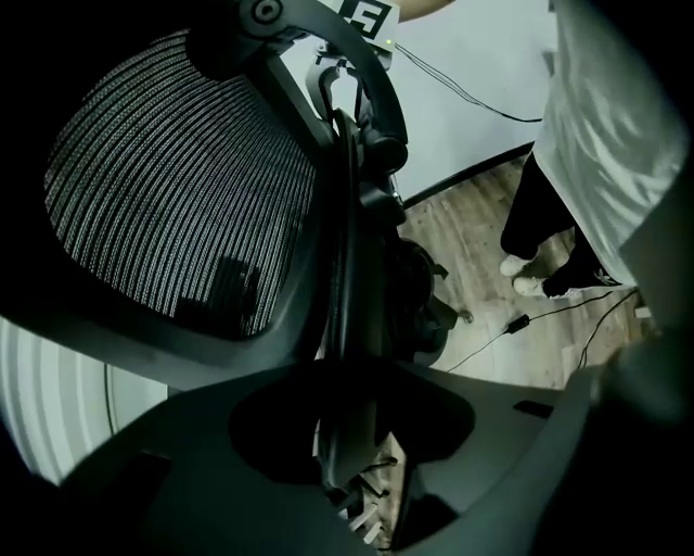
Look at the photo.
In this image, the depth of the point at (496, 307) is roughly 667 millimeters.
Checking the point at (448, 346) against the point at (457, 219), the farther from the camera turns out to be the point at (457, 219).
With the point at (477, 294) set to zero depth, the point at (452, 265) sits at 128 millimeters.
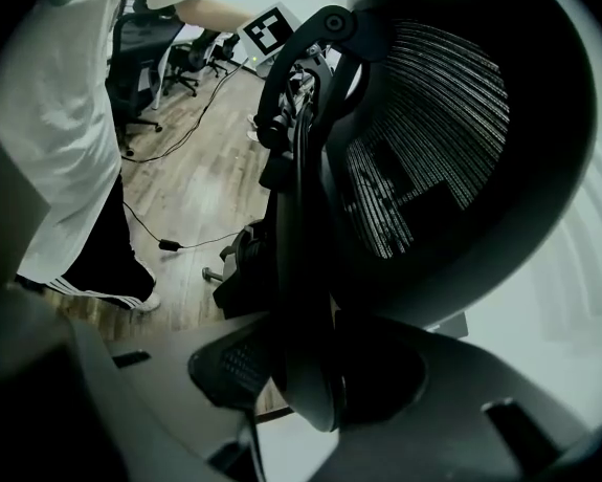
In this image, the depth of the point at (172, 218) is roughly 840 millimeters.
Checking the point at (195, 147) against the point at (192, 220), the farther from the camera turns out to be the point at (195, 147).
